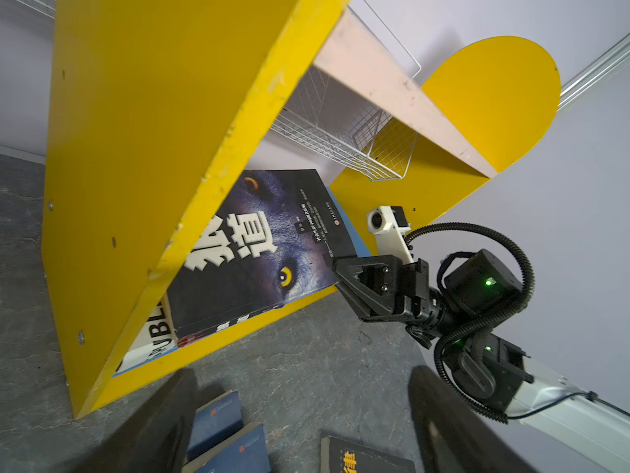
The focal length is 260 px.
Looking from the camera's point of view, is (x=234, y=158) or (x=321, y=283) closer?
(x=234, y=158)

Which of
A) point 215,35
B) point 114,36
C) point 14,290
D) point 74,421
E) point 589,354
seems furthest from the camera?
point 589,354

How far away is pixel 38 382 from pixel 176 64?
369mm

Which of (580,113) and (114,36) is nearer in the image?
(114,36)

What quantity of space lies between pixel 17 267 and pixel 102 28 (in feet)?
1.131

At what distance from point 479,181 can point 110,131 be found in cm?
50.9

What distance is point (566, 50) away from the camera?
0.598 m

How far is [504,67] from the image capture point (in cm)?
42.4

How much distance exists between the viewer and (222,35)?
0.214 feet

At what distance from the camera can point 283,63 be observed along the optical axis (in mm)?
61

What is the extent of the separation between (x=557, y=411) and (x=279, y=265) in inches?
13.33

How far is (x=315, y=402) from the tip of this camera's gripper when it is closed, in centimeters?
44.3

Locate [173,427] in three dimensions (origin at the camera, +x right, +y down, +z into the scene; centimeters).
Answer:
(-4.3, 5.4, 7.8)

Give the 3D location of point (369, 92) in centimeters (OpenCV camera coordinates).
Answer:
(1.8, -4.4, 8.7)

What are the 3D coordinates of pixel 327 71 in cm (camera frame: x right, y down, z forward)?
(0.3, -4.1, 7.0)

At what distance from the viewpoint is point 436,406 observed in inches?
3.13

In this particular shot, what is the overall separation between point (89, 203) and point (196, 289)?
0.092 meters

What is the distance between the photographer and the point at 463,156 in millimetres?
224

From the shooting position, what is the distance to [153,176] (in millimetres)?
97

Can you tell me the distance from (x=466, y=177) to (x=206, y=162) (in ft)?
1.640

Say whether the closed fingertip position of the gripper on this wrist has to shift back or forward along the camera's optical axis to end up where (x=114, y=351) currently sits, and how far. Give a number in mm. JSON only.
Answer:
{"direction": "forward", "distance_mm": 63}

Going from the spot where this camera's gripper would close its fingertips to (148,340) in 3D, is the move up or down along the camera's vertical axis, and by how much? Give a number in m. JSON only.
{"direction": "down", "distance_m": 0.024}

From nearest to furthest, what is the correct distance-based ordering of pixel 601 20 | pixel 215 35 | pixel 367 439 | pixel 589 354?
pixel 215 35 → pixel 367 439 → pixel 601 20 → pixel 589 354

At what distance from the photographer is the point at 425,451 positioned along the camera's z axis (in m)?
0.086

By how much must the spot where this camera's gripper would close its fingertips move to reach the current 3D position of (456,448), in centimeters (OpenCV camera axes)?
(4.3, 0.1, -2.4)

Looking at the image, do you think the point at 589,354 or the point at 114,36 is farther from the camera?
the point at 589,354

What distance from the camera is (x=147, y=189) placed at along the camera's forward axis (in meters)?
0.101
